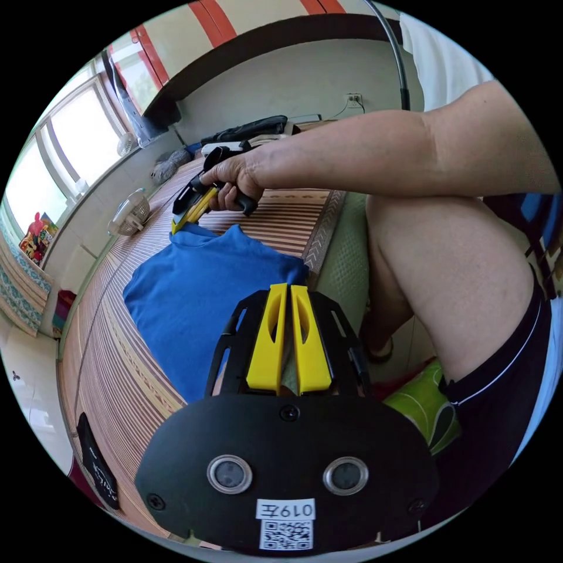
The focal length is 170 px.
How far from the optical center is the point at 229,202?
1.287 ft

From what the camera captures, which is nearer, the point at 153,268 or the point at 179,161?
the point at 153,268

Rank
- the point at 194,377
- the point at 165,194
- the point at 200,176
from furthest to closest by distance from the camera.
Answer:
the point at 165,194 > the point at 200,176 > the point at 194,377

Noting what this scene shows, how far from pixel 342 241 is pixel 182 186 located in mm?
1542

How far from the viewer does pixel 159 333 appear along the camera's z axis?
1.112 feet

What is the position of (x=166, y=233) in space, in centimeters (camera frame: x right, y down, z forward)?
(-63.0, -28.1, 70.9)

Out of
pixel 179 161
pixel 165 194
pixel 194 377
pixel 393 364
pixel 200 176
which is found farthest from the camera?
pixel 179 161

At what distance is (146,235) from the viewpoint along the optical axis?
0.860 m

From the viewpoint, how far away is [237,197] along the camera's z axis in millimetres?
387

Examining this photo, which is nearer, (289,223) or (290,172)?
(290,172)

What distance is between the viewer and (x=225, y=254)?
38.3 centimetres

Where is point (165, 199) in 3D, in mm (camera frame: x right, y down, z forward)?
(-1132, -820, 1172)

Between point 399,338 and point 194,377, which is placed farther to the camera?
point 399,338

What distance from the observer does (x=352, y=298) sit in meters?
0.354

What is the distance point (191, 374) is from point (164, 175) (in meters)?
2.984

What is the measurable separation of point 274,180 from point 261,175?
1.41 inches

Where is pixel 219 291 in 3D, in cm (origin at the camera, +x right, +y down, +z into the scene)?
(-15.0, 1.0, 35.5)

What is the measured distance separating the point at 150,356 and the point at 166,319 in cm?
15.6

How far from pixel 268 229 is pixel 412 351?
1.107 m

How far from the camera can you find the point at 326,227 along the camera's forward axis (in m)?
0.408

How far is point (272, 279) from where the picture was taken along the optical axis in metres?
0.330

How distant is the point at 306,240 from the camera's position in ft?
1.319

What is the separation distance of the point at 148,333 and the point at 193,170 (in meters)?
1.882
